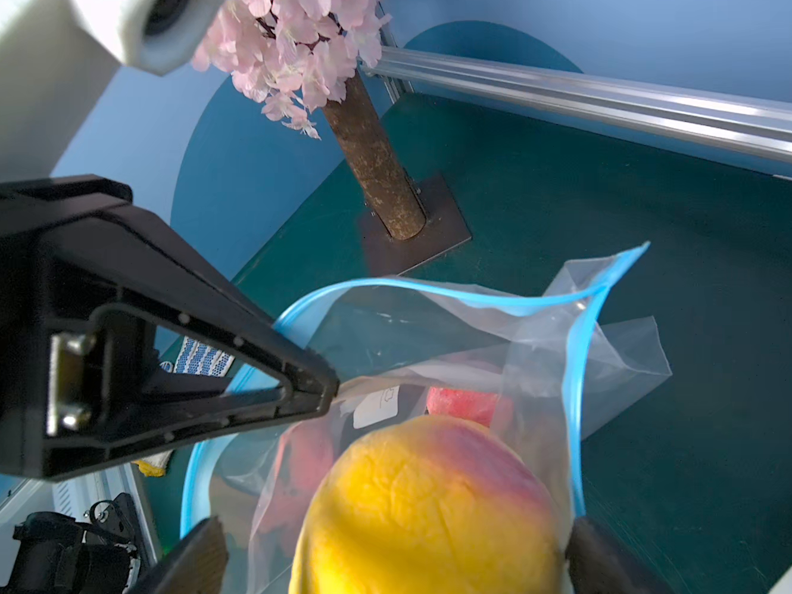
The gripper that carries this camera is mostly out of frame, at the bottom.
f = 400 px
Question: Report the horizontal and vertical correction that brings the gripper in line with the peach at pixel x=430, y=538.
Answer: right by 0.9cm; up by 0.7cm

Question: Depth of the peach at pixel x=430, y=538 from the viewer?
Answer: approximately 8.9cm

